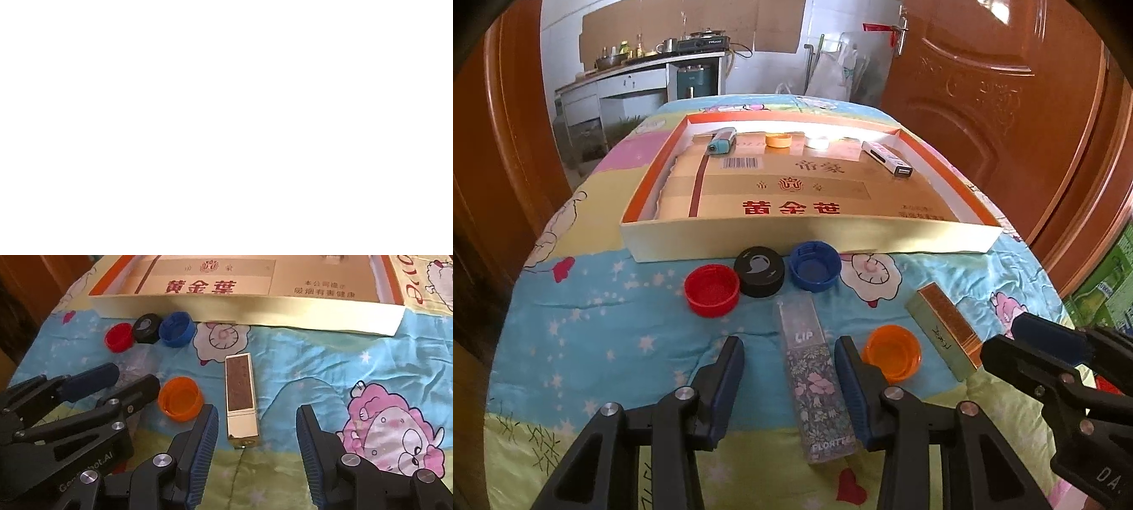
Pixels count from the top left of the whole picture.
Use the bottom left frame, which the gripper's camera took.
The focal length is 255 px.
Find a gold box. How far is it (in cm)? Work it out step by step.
Position in the image: (241, 401)
Opposite edges: (226, 402), (256, 400)
Apparent size = sqrt((256 - 226)^2 + (402 - 400)^2) = 30 px
Physical size: about 1.8 cm
Depth = focal length * physical size / apparent size = 255 * 1.8 / 30 = 15.3 cm
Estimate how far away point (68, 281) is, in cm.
29.9
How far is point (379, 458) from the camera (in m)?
0.130
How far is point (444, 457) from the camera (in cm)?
12.1
